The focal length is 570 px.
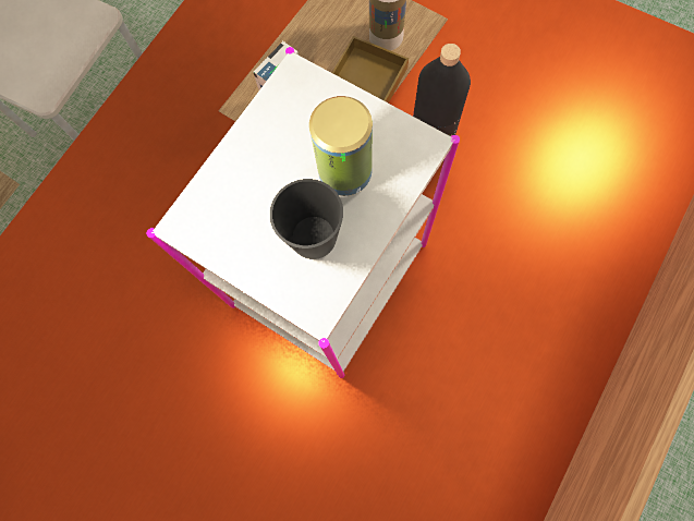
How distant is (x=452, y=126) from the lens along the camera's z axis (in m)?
1.04

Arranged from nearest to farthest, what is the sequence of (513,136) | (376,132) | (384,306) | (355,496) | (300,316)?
(300,316), (376,132), (355,496), (384,306), (513,136)

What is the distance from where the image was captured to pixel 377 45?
1238 mm

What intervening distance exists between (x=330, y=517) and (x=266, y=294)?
1.735 feet

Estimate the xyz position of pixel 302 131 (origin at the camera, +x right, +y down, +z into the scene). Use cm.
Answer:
(-5.7, -16.4, 71.9)

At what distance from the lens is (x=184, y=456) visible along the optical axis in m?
1.03

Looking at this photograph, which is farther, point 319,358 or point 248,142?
point 319,358

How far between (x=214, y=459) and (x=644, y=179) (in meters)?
1.00

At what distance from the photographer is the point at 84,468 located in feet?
3.38

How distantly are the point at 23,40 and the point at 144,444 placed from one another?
57.99 inches

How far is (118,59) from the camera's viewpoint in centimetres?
233.9

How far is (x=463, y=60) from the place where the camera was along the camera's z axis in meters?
1.24

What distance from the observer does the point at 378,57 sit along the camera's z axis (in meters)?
1.24

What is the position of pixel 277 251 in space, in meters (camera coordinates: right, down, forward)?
(-0.083, -0.011, 0.676)

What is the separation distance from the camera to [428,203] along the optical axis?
0.91m

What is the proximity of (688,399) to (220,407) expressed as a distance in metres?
0.76

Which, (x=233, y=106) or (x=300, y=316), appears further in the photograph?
(x=233, y=106)
